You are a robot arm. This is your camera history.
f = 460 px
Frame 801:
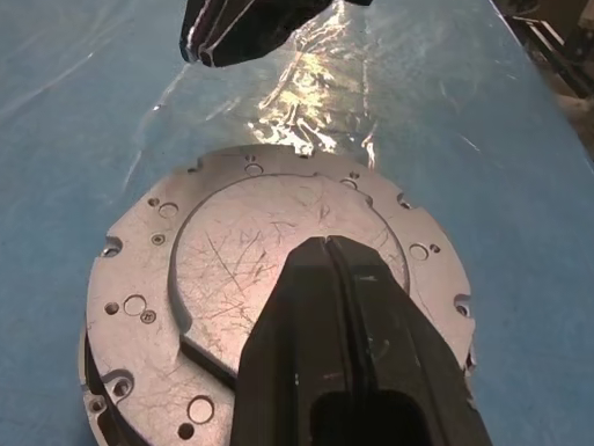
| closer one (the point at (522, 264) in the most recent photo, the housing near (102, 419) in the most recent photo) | the housing near (102, 419) in the most recent photo |
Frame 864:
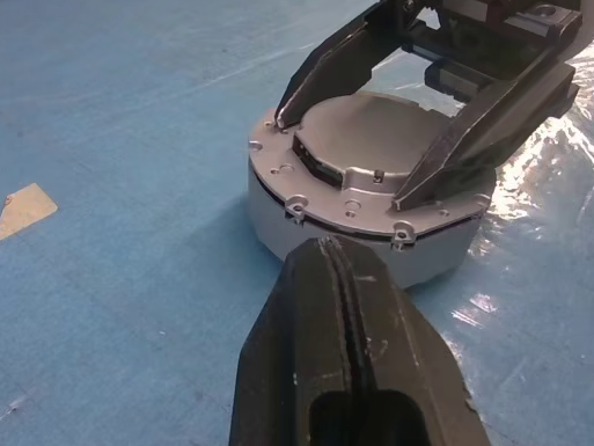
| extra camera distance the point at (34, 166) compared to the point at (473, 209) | 61 mm |
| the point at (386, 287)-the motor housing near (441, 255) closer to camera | the point at (386, 287) |
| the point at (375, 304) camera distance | 72 mm |
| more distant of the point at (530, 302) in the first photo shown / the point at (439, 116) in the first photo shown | the point at (439, 116) in the first photo shown |
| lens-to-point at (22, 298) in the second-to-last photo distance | 137 mm |
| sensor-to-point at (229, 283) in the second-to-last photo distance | 101 mm |
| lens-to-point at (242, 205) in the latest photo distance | 200 mm |
